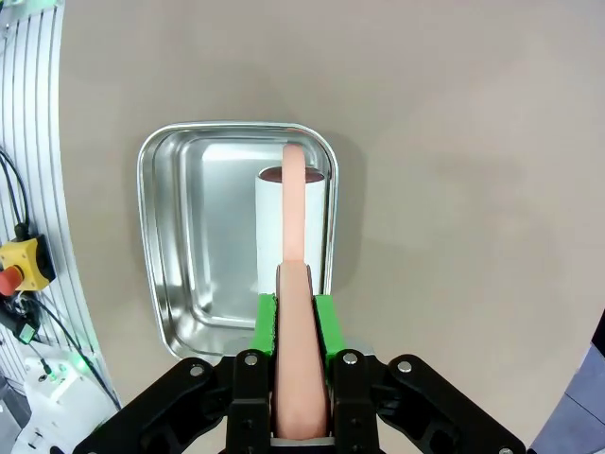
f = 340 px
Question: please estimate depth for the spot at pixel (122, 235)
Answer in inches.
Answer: 10.9 in.

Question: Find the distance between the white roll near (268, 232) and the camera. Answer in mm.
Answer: It's roughly 200 mm from the lens.

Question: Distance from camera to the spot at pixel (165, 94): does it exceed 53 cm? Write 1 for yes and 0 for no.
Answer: 0

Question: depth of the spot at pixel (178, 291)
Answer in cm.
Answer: Roughly 27.1 cm.

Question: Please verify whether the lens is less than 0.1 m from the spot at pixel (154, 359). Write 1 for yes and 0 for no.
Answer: 0

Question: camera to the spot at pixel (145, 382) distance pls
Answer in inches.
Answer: About 13.2 in from the camera.

